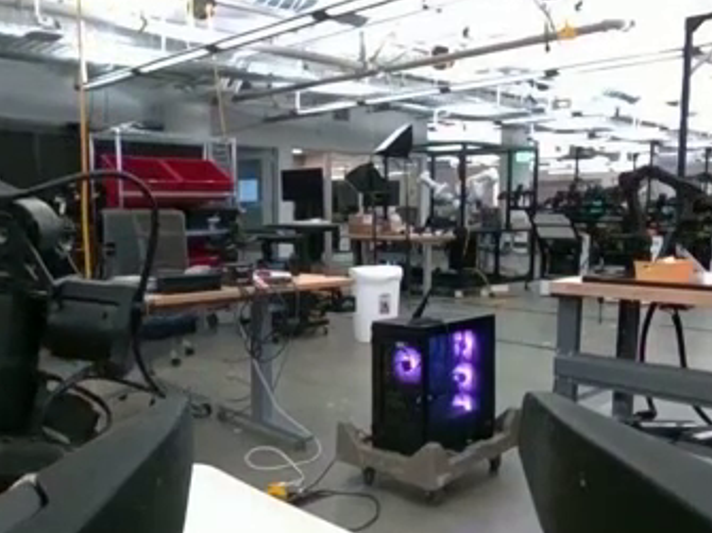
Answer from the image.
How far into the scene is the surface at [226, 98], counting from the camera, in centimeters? 496.5 centimeters
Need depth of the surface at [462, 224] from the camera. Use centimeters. 486.8 centimeters
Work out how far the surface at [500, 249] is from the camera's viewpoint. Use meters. 4.862 meters
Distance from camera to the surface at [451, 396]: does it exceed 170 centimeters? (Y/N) Y
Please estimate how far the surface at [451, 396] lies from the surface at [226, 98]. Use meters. 3.282 meters
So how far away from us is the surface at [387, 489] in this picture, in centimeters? 244.8 centimeters
